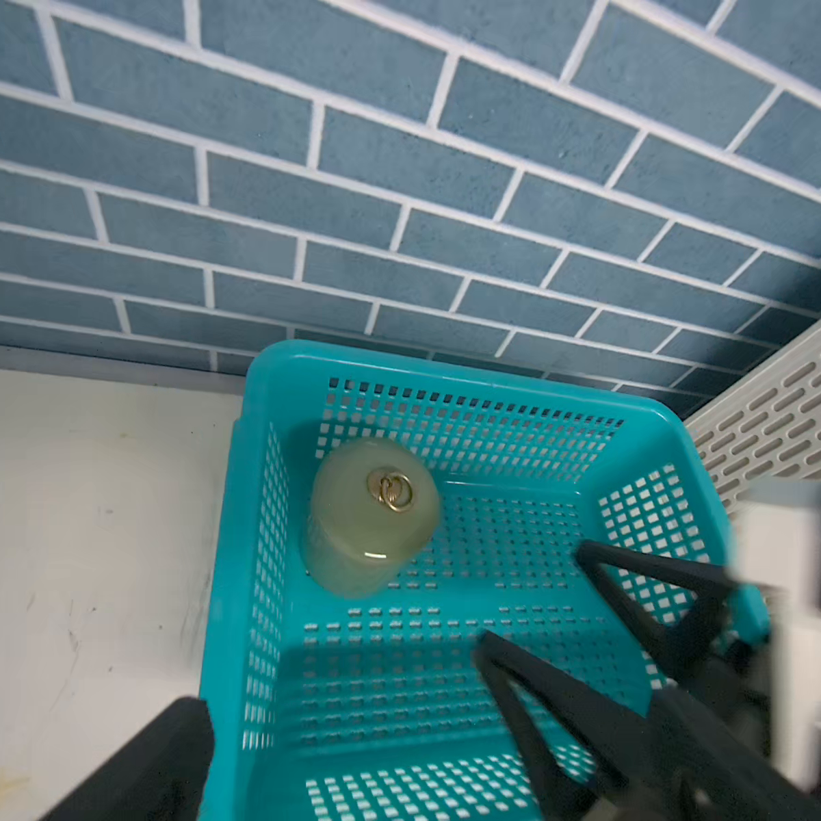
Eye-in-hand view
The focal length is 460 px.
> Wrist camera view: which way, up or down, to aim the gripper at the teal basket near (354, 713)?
Down.
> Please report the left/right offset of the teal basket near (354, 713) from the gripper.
Left by 4.8cm.
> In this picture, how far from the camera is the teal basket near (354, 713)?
Approximately 30.1cm.
